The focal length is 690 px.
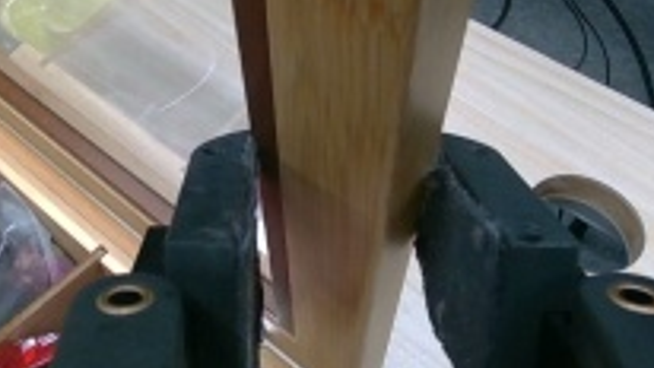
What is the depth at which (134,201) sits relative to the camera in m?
0.191

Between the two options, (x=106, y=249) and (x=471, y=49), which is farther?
(x=471, y=49)

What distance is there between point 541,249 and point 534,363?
1.4 centimetres

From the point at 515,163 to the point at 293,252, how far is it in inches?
8.80

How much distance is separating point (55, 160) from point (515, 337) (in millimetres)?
166

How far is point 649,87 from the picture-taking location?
1285 mm

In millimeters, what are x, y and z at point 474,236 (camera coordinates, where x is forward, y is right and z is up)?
(82, 17, -6)

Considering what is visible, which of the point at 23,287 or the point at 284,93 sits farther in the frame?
the point at 23,287

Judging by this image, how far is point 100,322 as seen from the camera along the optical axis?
6.3cm

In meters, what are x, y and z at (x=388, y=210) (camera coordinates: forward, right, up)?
(0.091, 0.008, -0.003)

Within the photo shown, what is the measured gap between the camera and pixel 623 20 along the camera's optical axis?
4.578 ft

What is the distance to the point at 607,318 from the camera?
0.068 m

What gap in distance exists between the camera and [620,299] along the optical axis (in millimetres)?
72

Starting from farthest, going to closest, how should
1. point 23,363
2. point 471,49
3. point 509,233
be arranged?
point 471,49 > point 23,363 > point 509,233

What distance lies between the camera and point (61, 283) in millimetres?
183

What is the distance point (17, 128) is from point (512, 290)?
182 millimetres

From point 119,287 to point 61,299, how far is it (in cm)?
12.7

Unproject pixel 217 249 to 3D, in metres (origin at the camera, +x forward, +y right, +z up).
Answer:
(0.072, -0.012, -0.007)

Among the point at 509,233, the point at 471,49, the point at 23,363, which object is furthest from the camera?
the point at 471,49

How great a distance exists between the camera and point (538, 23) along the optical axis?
1.372 metres

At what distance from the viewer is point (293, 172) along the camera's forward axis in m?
0.095

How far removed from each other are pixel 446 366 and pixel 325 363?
0.112 meters
